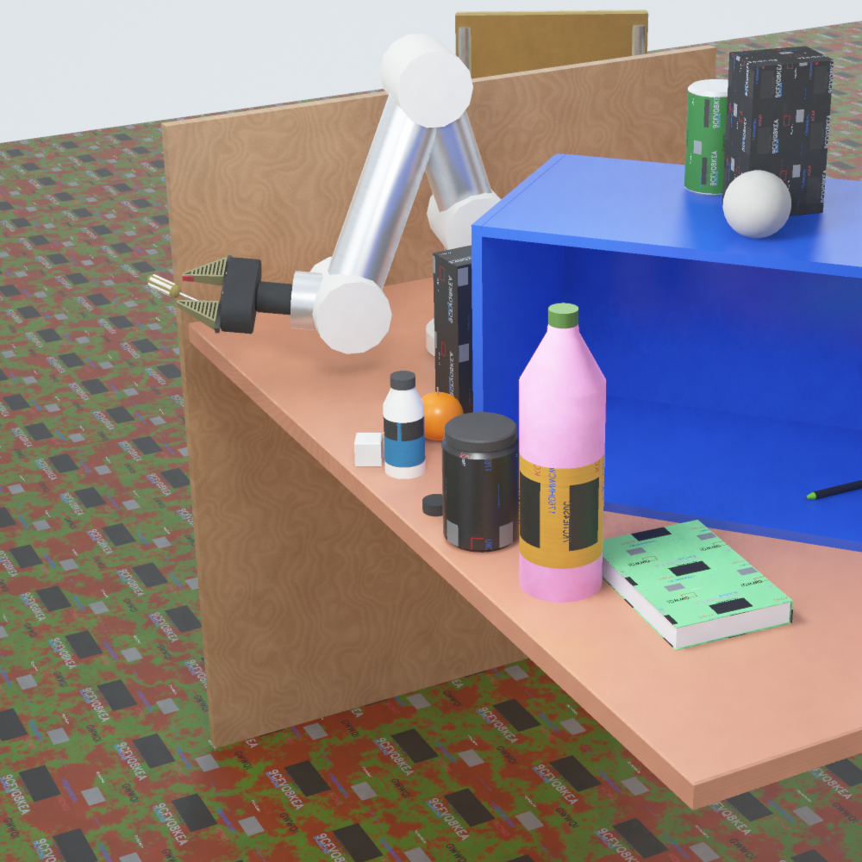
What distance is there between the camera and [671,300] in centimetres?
232.3

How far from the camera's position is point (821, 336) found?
226.7 cm

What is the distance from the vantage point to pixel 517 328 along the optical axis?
222.0 cm

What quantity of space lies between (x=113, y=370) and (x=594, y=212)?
2565mm

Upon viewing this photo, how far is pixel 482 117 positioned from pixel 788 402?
2.460 feet

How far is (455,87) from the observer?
2.385 m

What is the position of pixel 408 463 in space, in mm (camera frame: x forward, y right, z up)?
(2214, -27, -38)

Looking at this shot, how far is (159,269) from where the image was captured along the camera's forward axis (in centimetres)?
512.8

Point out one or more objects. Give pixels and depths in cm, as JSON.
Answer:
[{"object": "box", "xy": [780, 120], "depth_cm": 201.3}, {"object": "book", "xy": [692, 585], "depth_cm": 192.0}]

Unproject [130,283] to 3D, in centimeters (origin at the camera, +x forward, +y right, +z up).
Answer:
(503.1, -81.1, 39.9)

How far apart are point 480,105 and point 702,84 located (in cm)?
72.9

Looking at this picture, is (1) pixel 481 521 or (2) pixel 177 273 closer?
(1) pixel 481 521

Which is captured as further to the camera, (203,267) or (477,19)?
(477,19)

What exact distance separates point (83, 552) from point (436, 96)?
1.566 meters

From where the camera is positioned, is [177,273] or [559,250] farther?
[177,273]

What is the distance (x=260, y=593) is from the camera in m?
2.936

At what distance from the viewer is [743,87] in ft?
6.613

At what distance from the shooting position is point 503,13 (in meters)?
4.060
